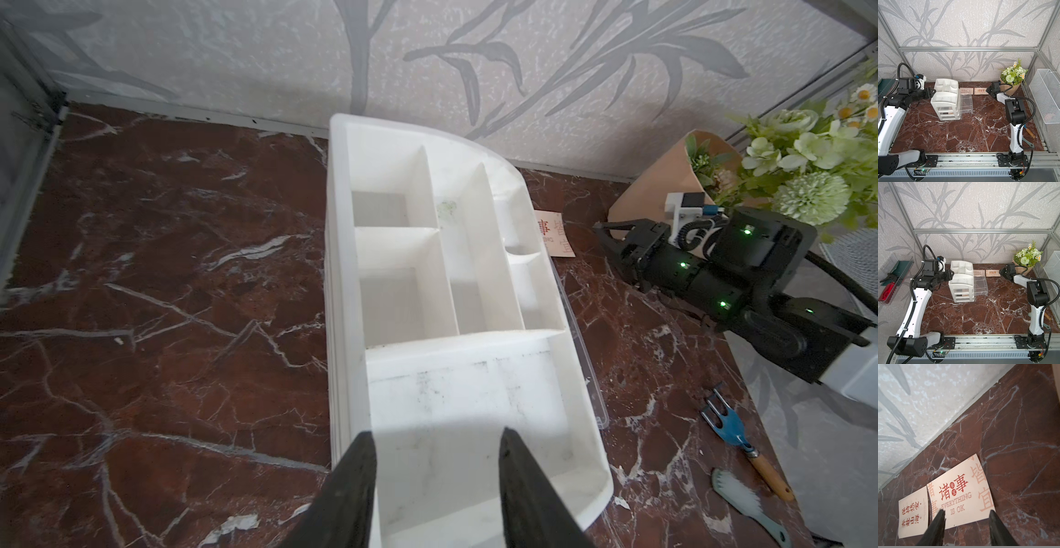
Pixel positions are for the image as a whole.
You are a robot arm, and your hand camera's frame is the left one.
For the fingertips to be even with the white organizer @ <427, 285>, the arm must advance 5 in.
